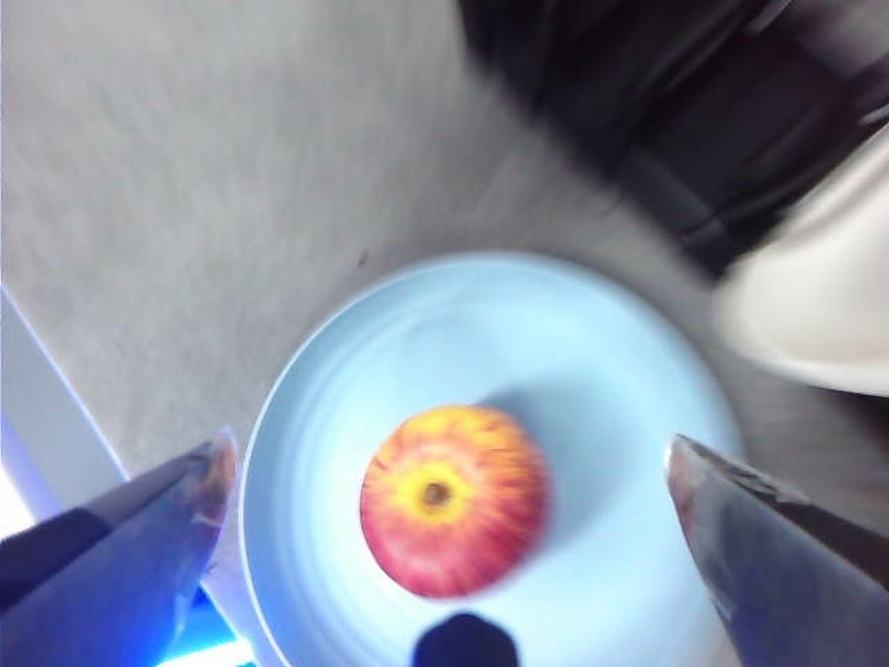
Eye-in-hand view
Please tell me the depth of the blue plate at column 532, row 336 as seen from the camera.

0.279 m

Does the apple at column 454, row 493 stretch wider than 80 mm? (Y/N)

N

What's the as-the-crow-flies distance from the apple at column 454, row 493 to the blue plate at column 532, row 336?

0.094 m

